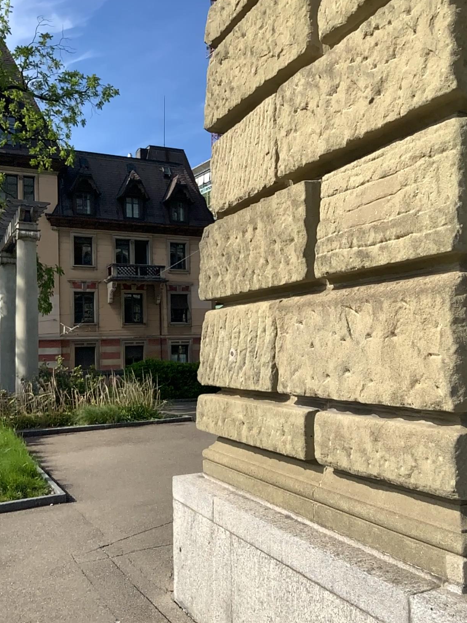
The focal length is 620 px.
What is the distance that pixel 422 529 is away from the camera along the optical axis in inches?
80.8

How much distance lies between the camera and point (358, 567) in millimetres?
2185

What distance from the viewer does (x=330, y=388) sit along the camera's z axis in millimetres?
2468

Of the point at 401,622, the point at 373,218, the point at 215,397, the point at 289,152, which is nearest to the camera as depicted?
the point at 401,622

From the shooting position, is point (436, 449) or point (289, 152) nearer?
point (436, 449)

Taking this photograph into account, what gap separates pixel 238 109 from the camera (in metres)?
3.47

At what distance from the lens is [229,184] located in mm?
3442

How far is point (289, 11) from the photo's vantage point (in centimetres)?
284

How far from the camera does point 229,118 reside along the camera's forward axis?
141 inches

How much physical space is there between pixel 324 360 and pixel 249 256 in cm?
84

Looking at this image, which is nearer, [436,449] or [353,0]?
[436,449]

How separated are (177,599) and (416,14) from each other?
317 centimetres

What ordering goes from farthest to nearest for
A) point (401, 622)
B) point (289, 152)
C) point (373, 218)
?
point (289, 152) → point (373, 218) → point (401, 622)

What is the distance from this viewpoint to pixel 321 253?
8.49 feet

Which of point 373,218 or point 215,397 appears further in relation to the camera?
point 215,397

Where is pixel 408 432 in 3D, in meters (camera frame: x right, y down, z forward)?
(0.60, 0.41, 2.10)

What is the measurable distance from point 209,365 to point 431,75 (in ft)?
6.44

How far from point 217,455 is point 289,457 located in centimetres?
72

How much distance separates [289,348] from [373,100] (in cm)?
108

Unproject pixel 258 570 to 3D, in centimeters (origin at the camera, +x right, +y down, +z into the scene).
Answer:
(11, 115, 271)

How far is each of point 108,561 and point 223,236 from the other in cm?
250

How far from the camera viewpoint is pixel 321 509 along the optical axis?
2550 mm

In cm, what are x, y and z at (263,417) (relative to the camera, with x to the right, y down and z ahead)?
(15, 52, 297)
